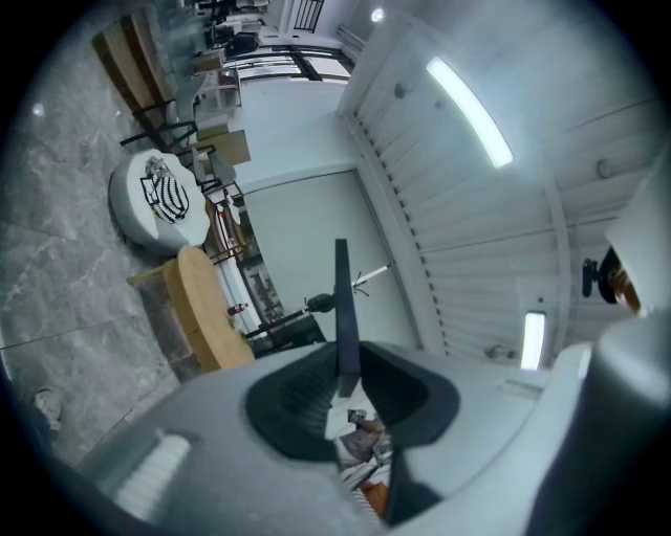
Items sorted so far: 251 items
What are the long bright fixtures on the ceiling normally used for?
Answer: They are used to light the room.
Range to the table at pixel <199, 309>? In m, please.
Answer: Roughly 0.65 m
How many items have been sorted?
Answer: 251 items have been sorted so far.
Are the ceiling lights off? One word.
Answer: No
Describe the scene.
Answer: A fisheye view, turned on its side, shows a bright indoor room with a grey marble-look floor and a white ceiling with lit strip lights. Wooden furniture, chairs and a rounded white piece with black-and-white striped fabric on it stand along one side. Dark gripper jaws and a pale grey surface fill the foreground.
